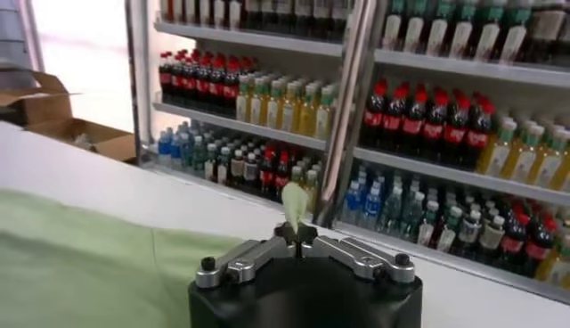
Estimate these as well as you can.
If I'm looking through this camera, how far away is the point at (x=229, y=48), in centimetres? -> 152.0 cm.
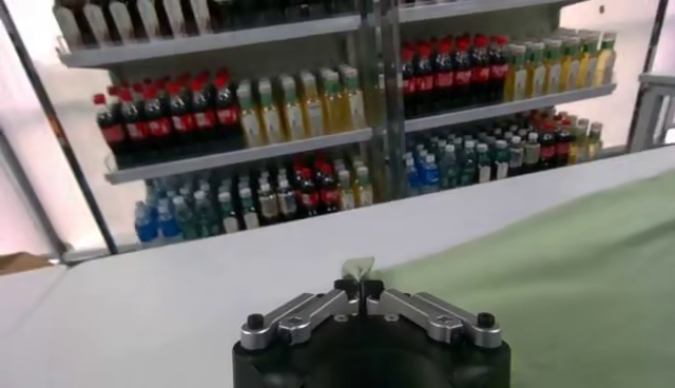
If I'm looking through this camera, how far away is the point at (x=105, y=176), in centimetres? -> 109.4 cm.
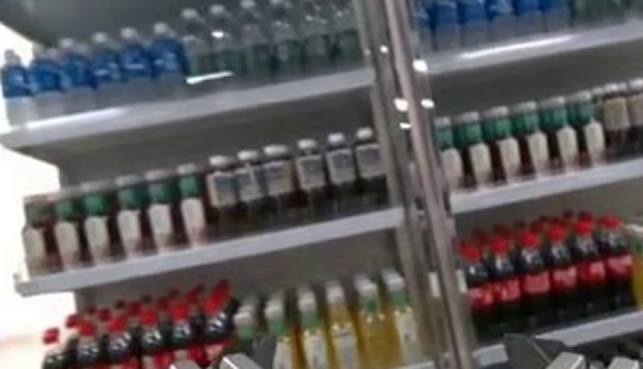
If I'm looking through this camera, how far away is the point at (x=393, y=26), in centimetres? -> 117.3 cm.
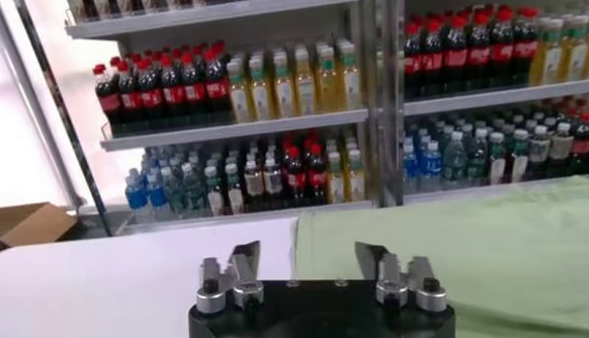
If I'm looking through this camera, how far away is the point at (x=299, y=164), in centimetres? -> 112.3 cm.
